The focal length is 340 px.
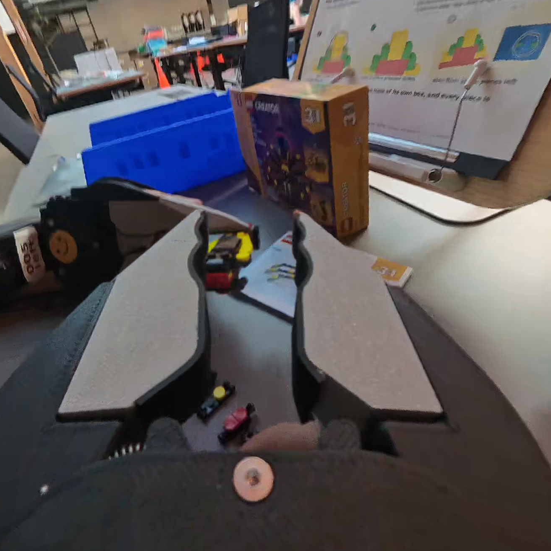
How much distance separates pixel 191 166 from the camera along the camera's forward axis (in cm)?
49.8

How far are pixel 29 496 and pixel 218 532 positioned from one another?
0.098 ft

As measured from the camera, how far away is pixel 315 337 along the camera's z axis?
8.0 cm

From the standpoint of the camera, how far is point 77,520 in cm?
4.7

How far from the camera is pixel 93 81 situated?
2.578 metres

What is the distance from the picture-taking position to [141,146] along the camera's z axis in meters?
0.446

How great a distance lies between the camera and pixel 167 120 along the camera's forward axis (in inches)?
24.46

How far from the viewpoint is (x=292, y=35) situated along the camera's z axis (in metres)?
3.944

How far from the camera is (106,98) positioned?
2.749 metres

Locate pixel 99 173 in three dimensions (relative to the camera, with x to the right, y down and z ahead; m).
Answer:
(-0.248, -0.145, 0.443)

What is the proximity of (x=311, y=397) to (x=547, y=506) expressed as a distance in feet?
0.128

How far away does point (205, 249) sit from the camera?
0.408ft

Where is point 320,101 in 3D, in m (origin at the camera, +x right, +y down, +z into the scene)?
(0.035, -0.147, 0.274)

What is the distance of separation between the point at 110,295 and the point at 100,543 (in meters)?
0.055

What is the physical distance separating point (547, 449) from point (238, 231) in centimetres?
20.1

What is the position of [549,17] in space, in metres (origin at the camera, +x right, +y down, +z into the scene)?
(0.185, -0.179, 0.232)
